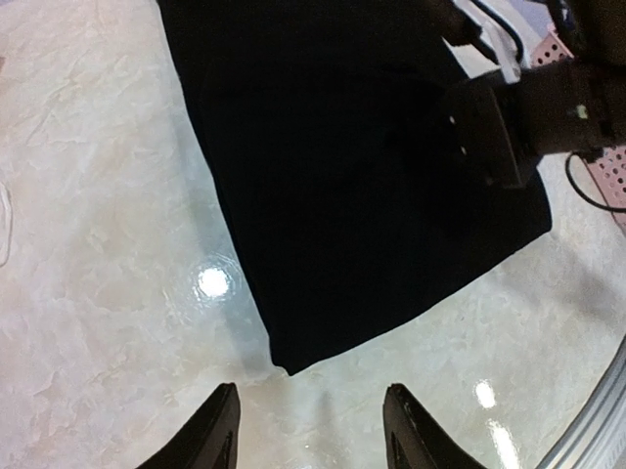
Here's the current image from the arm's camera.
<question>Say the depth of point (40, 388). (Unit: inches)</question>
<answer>5.9in.</answer>
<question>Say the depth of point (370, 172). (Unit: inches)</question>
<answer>9.4in.</answer>
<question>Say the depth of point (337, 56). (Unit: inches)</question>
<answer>10.6in.</answer>
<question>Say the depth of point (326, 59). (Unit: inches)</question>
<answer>10.4in.</answer>
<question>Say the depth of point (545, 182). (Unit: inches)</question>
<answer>12.1in.</answer>
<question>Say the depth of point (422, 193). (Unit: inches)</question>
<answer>9.7in.</answer>
